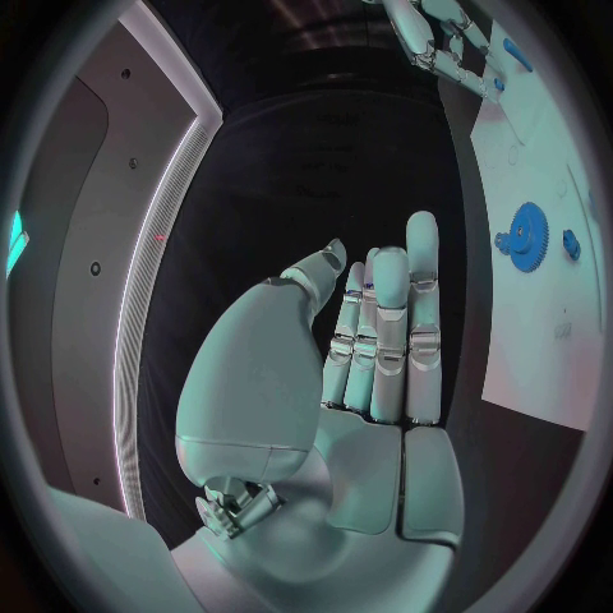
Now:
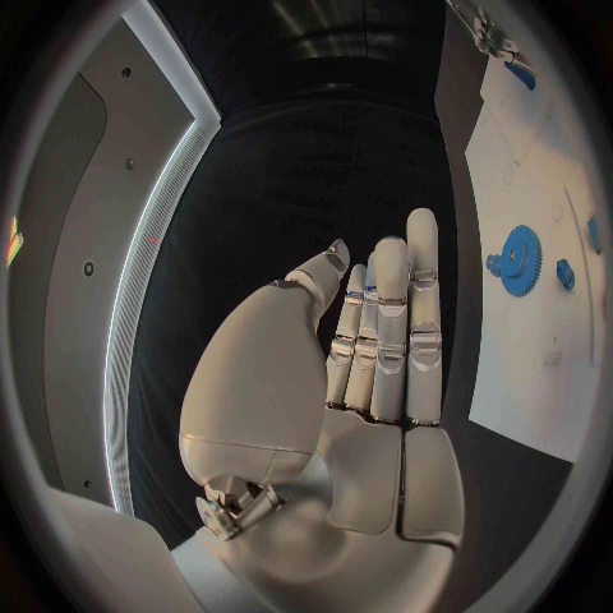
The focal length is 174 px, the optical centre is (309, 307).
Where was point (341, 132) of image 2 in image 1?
[345, 122]
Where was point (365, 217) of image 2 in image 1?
[372, 205]
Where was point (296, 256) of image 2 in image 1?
[303, 247]
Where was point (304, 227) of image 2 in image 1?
[310, 217]
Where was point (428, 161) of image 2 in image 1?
[433, 149]
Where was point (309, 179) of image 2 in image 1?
[314, 169]
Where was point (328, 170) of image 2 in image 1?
[333, 160]
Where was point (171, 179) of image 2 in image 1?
[175, 176]
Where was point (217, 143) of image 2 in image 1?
[220, 138]
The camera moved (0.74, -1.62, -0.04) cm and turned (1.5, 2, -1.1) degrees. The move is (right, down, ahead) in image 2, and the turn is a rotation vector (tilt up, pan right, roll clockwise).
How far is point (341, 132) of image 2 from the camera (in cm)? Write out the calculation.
In image 1: (345, 122)
Lens distortion: too large to triangulate
Depth by eye ≈ 74.1 cm
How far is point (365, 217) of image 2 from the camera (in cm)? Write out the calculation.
In image 1: (372, 205)
Lens distortion: too large to triangulate
Depth by eye ≈ 63.4 cm
